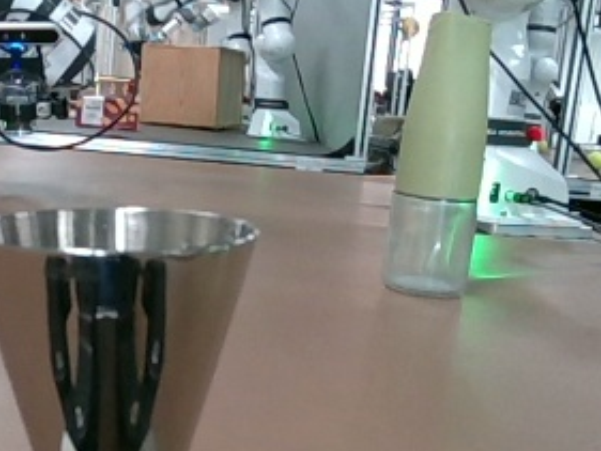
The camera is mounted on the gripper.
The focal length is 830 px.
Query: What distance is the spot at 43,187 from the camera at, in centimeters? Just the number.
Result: 115.6
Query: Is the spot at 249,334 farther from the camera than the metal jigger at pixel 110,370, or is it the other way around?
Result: spot at 249,334
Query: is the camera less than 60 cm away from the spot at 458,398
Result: yes
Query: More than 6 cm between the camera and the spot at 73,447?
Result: yes
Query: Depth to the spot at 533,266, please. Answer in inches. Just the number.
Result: 36.8
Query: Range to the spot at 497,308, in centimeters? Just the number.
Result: 70.9
